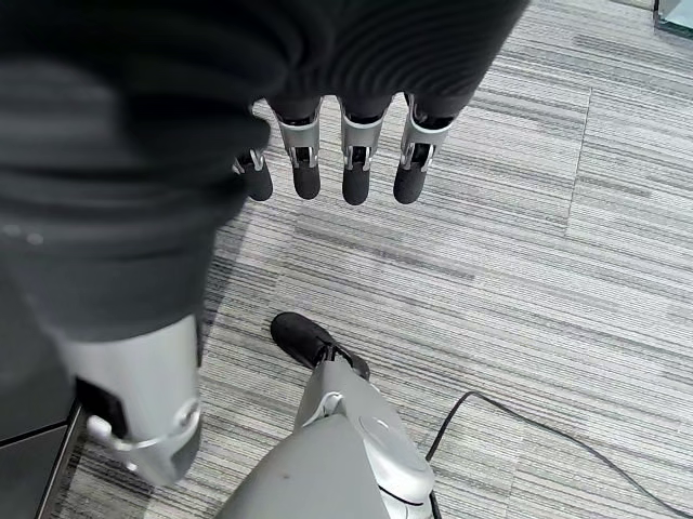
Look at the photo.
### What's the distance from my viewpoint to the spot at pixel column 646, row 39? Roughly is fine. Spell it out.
twenty-five inches

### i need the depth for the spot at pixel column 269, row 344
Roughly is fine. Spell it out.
twenty-three inches

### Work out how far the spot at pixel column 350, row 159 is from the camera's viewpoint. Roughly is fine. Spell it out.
seven inches

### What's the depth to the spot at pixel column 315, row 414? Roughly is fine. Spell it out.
eleven inches

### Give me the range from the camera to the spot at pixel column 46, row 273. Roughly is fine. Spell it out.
two inches

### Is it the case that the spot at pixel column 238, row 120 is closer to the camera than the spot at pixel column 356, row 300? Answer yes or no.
yes

